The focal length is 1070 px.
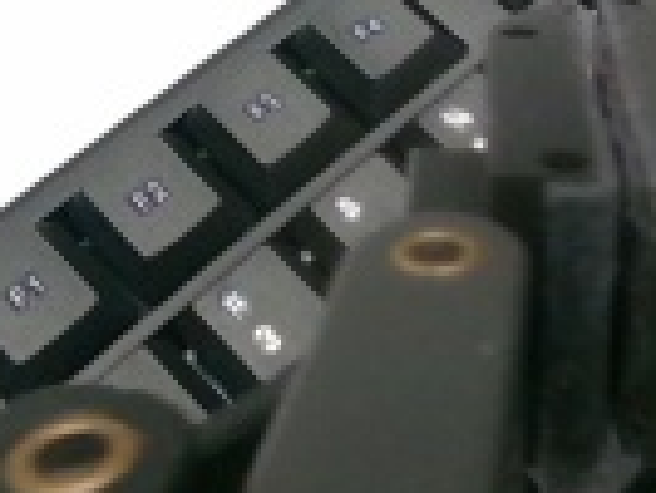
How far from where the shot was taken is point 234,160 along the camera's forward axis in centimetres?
14.5

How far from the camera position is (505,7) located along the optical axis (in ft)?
0.512

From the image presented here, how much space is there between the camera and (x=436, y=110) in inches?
5.67

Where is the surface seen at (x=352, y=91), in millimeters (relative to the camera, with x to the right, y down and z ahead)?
(4, -22, 149)

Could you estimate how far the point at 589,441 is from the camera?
8.9 cm

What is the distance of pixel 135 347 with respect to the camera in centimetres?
13.4

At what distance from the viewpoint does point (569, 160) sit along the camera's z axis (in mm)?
84

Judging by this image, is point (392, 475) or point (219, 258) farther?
point (219, 258)

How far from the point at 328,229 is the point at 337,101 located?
0.022 metres

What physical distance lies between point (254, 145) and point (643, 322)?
0.071 m

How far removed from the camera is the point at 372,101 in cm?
14.7

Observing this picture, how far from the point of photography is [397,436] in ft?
0.206

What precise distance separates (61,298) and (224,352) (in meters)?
0.021

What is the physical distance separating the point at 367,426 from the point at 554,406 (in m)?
0.029

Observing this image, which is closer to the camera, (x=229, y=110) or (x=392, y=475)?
(x=392, y=475)

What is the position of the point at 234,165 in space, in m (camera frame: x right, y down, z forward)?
(-0.012, -0.011, 0.145)

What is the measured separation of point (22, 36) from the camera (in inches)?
7.03

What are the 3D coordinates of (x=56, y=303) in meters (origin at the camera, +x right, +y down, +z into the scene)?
(-0.032, 0.007, 0.136)

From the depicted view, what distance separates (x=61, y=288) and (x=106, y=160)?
0.019 metres

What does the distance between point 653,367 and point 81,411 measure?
0.044 metres
